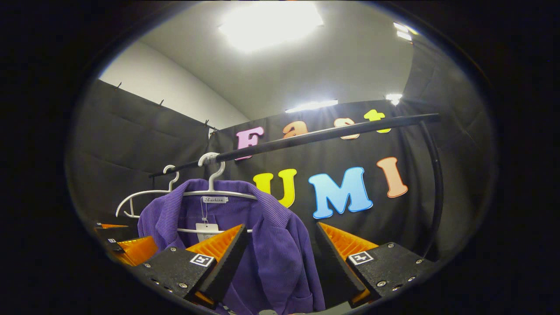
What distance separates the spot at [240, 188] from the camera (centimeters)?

28.4

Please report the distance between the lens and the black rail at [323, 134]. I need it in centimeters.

19.9

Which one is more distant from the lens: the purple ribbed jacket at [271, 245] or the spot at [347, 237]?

purple ribbed jacket at [271, 245]

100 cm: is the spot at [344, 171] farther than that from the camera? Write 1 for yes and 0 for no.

0

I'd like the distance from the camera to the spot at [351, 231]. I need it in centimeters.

63.7

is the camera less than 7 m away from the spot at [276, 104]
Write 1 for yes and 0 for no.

1

